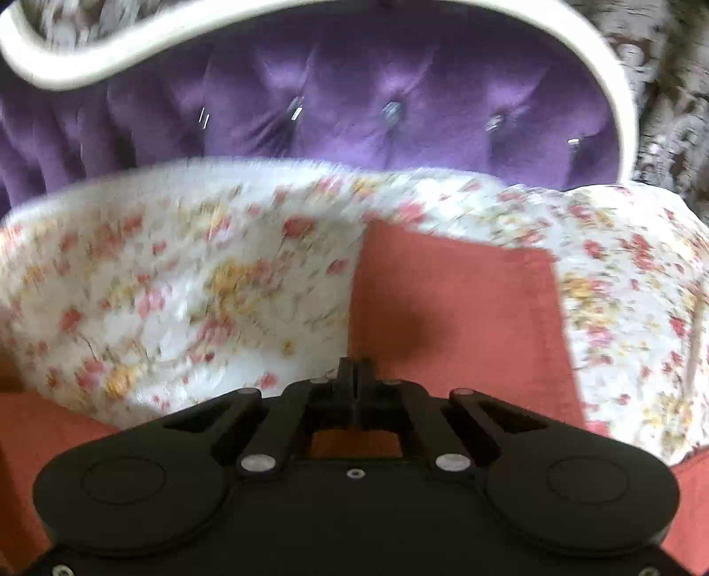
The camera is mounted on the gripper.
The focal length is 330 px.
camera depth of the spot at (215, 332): 188 millimetres
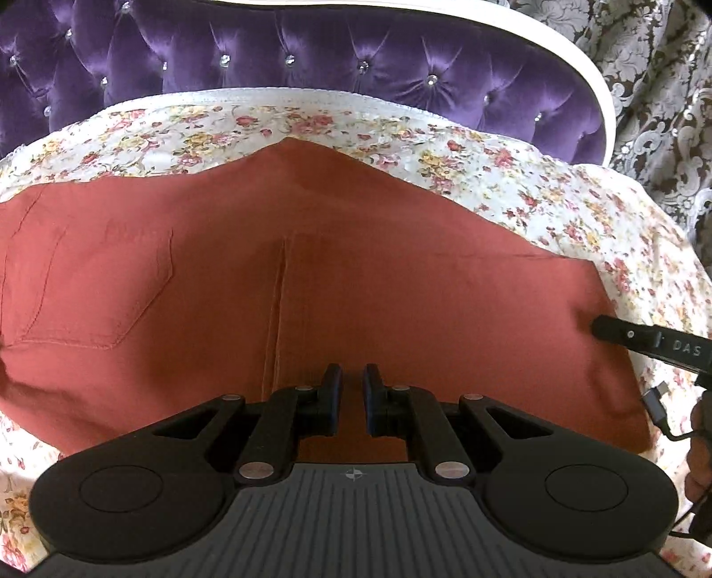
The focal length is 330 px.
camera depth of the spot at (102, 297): 147 millimetres
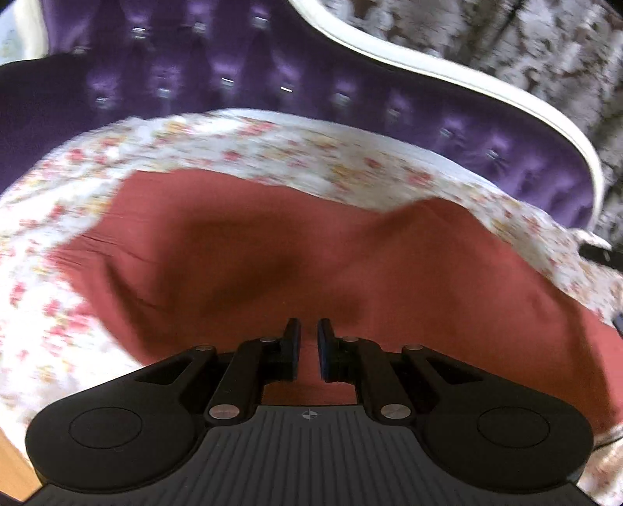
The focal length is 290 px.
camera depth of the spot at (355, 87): 414 millimetres
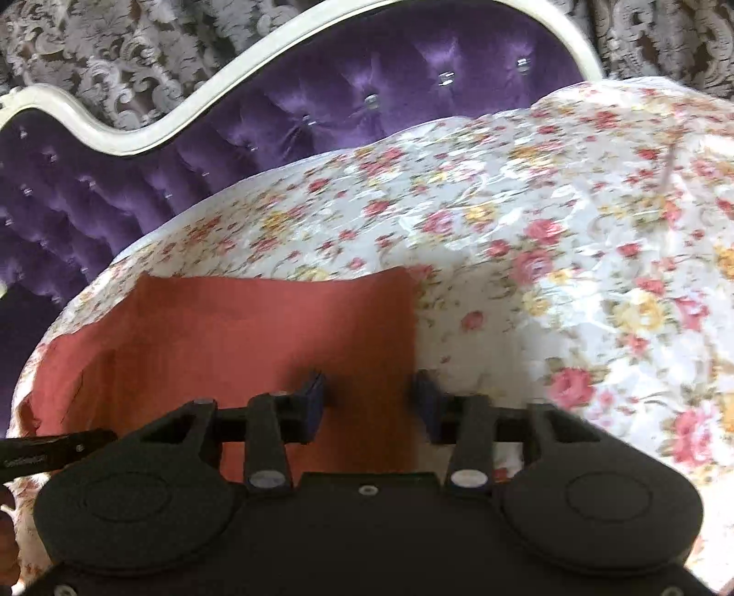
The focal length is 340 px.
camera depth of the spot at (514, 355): 152 millimetres
